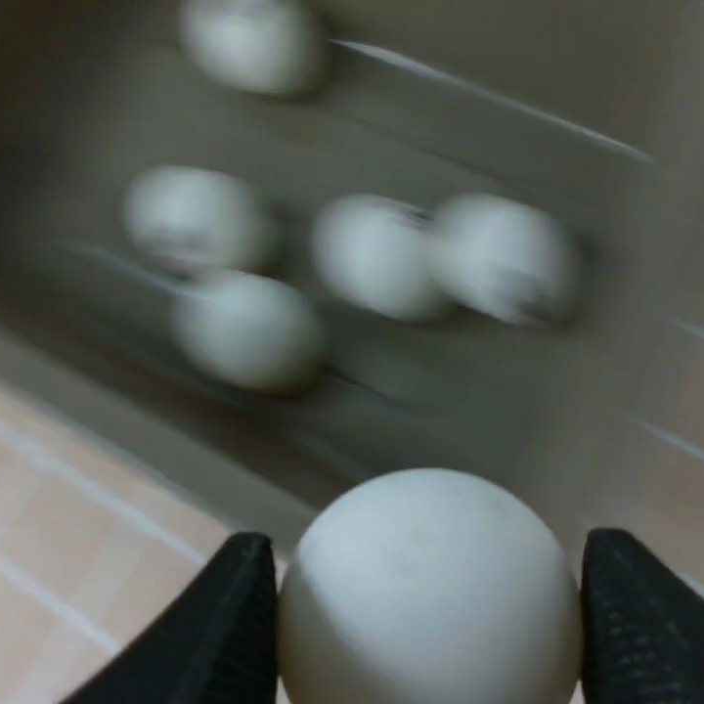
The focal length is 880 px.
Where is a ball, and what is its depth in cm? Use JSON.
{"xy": [429, 597], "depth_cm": 9.8}
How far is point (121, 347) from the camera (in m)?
0.337
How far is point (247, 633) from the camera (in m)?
0.098
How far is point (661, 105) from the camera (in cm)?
32.3
